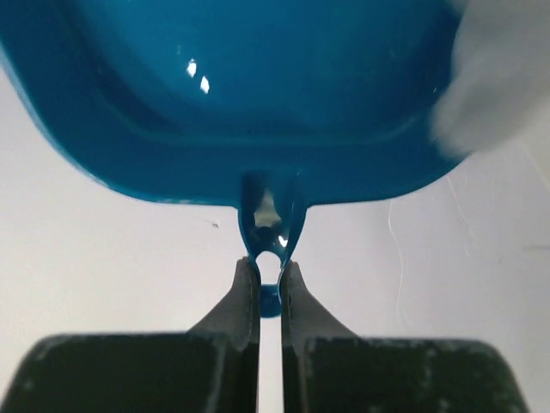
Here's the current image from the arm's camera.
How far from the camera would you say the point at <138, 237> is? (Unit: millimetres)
274
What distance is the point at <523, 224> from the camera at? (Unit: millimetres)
262
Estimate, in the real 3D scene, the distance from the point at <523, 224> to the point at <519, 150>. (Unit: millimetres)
64
